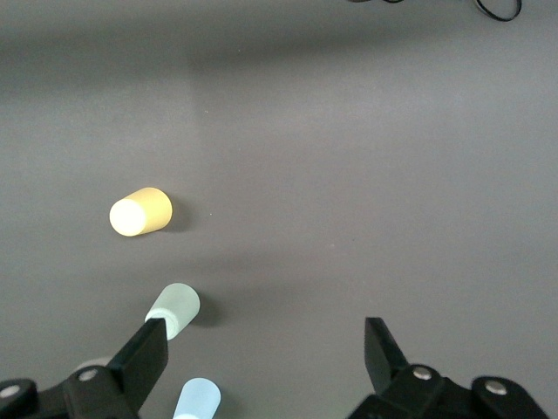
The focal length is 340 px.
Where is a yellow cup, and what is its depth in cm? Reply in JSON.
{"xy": [142, 213], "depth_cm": 50.6}
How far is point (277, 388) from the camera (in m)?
0.639
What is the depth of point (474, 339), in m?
0.606
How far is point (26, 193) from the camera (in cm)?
59.3
